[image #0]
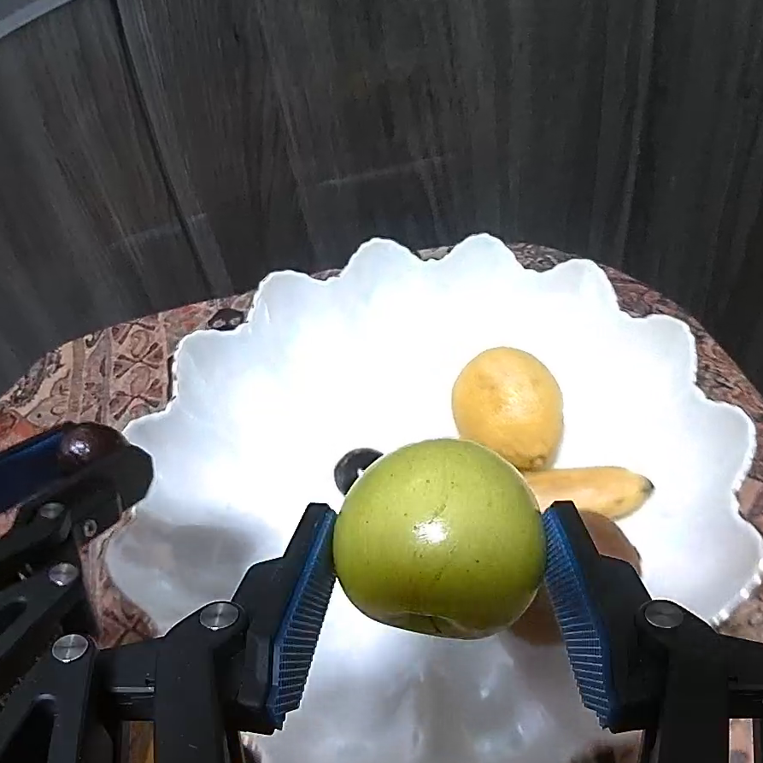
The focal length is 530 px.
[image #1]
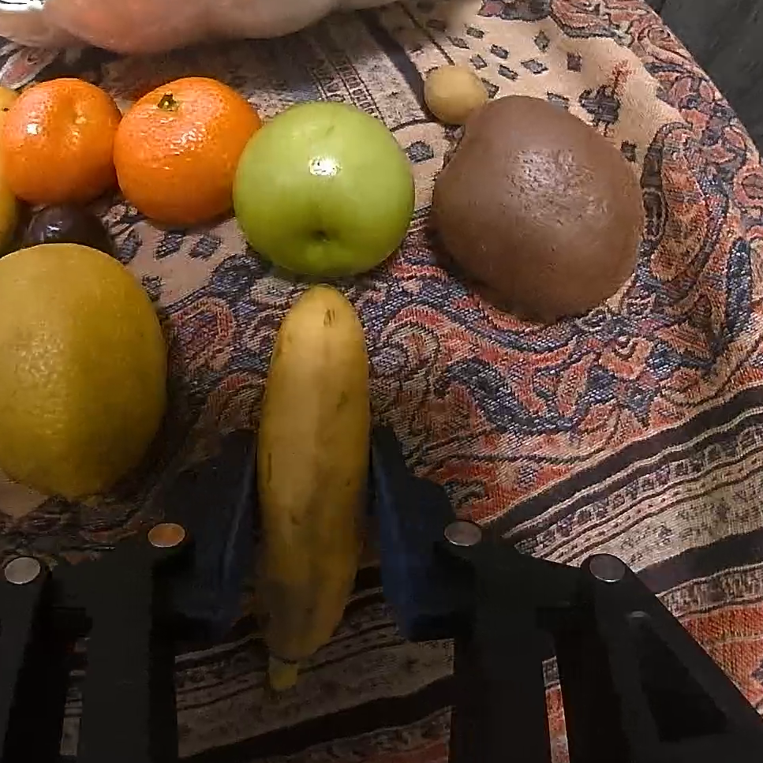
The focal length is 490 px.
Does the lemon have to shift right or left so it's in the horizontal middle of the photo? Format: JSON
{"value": "right"}
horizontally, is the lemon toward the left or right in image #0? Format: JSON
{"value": "right"}
